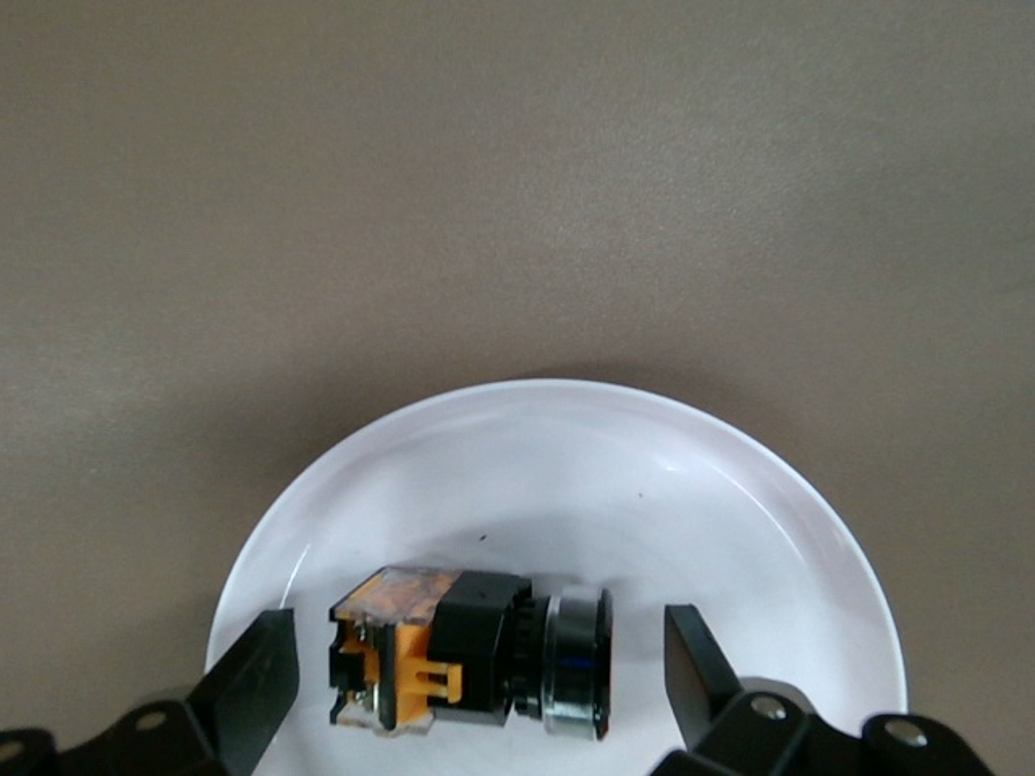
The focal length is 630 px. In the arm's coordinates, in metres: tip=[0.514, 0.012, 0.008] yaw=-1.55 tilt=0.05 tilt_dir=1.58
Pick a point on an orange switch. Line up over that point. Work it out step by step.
Orange switch: pixel (471, 653)
Where the gripper would land: (479, 618)
Error right in the picture ≈ 0.001 m
Error up in the picture ≈ 0.000 m
Picture right, in the arm's axes = (cos(yaw), sin(yaw)) = (cos(-1.55), sin(-1.55)) = (0.021, -1.000)
Picture up, in the arm's axes = (-sin(yaw), cos(yaw)) = (1.000, 0.021)
Move = error right · picture right + error up · picture up = 0.001 · (0.021, -1.000) + 0.000 · (1.000, 0.021) = (0.000, -0.001) m
Goal = tip + move = (0.514, 0.012) + (0.000, -0.001) = (0.514, 0.011) m
Length of the move = √(0.000² + (-0.001)²) = 0.001 m
Lined up before moving (within 0.02 m)? 0.001 < 0.02, so yes
